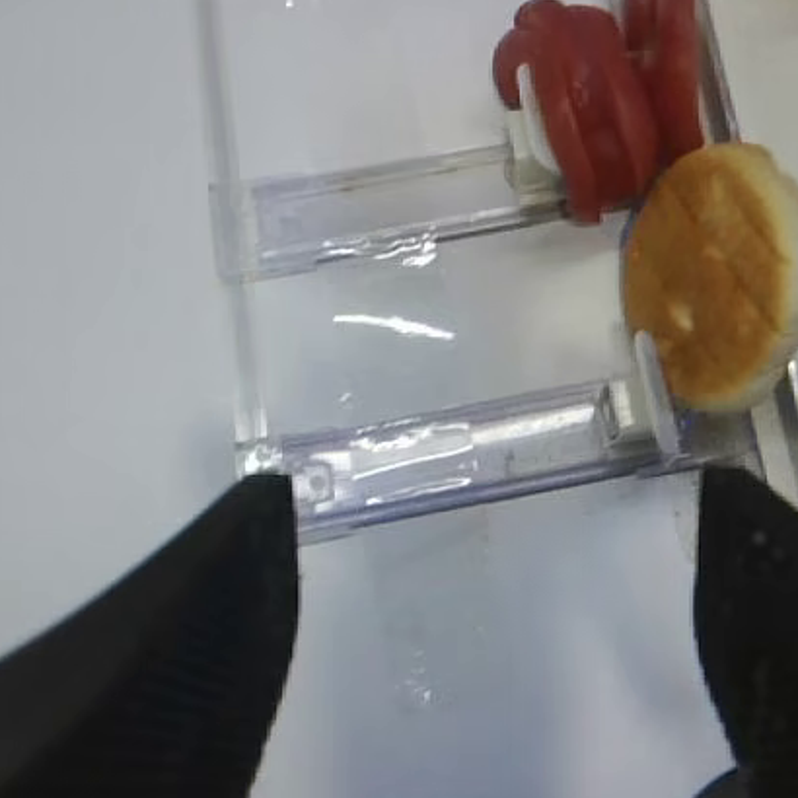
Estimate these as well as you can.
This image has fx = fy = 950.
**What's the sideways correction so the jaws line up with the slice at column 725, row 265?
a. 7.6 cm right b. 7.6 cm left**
a

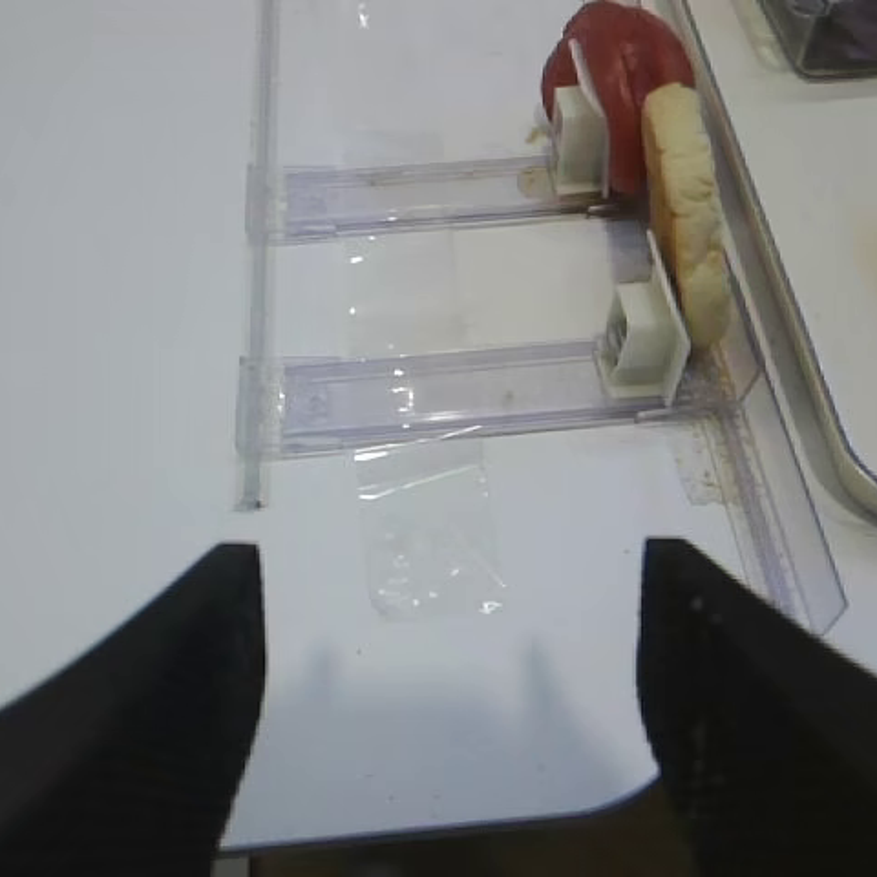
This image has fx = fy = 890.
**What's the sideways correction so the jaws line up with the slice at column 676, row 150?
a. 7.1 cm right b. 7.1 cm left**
a

